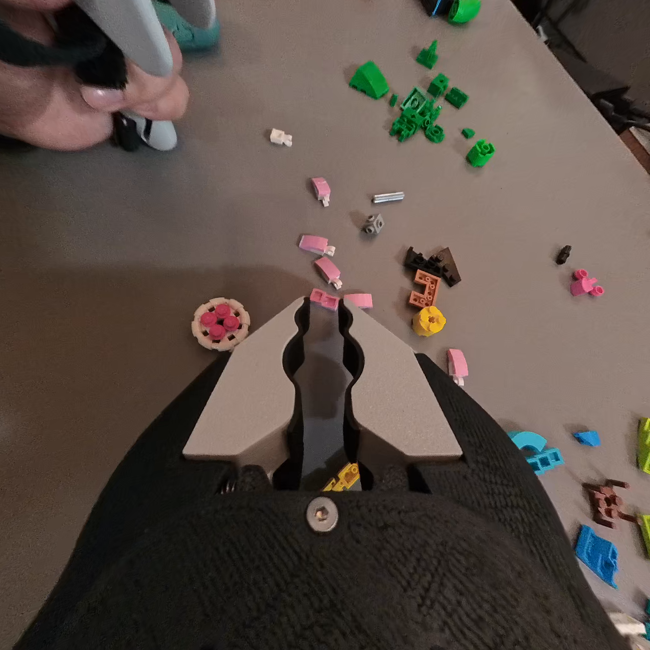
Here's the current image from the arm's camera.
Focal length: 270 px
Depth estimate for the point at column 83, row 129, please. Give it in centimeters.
Along the camera's viewing axis, the point at column 83, row 129 is 15 cm out.
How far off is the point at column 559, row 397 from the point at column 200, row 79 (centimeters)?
The 3D distance between the point at column 200, row 79 and the point at column 559, row 397 comes to 32 cm.
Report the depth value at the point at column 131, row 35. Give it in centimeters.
The distance between the lens and the point at column 131, row 35 is 9 cm.
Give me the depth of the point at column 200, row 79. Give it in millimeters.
The estimated depth of the point at column 200, row 79 from the camera is 194 mm.
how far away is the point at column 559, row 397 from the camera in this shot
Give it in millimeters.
The estimated depth of the point at column 559, row 397 from the camera is 169 mm.
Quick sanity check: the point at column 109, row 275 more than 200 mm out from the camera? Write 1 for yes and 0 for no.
0
